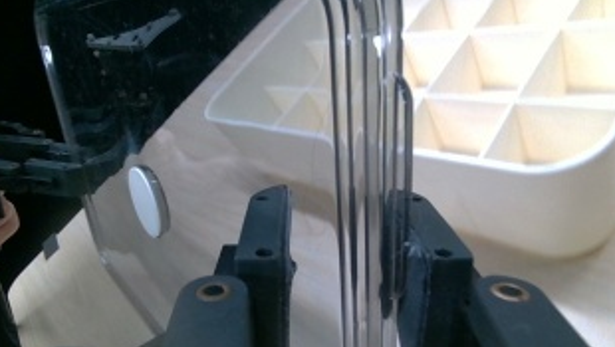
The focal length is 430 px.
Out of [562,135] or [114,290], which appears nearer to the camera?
[562,135]

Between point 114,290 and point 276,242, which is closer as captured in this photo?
point 276,242

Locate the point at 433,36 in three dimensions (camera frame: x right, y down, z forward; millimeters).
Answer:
(91, -99, 319)

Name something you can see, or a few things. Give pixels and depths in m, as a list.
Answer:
- tray (562, 86): 0.273 m

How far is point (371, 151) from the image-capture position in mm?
79

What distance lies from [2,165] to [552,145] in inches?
13.95

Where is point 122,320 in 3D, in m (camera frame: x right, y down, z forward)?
(-0.162, 0.128, 0.364)

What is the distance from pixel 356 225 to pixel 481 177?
11.9cm

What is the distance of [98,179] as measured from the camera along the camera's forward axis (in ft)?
0.964

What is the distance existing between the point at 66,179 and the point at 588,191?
1.031ft

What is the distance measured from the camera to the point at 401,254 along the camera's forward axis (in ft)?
0.276

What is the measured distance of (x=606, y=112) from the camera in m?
0.207

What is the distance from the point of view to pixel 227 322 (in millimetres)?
62

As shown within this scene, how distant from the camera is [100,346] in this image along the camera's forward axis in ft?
1.163

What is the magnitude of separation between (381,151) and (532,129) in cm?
19.1

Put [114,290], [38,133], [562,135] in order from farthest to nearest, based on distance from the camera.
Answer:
[114,290] → [38,133] → [562,135]

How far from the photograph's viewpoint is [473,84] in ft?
1.017

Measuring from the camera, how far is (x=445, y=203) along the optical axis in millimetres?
221
